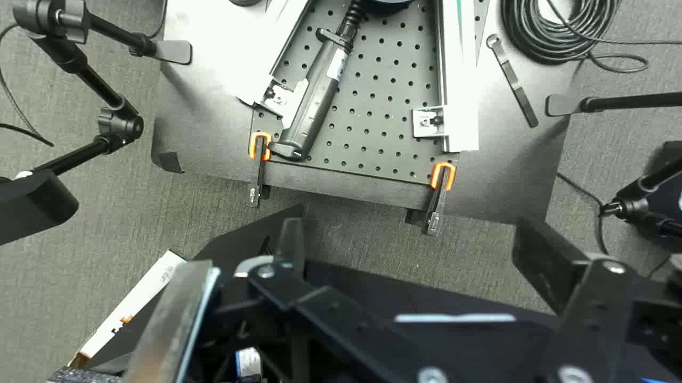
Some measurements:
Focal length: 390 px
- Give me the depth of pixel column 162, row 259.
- around 138.5 centimeters
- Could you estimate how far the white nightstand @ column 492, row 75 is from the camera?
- I don't see a white nightstand.
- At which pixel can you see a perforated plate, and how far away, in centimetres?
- column 373, row 122, 56.4 centimeters
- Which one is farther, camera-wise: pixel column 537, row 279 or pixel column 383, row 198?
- pixel column 383, row 198
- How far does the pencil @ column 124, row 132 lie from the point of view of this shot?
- I can't see the pencil here.
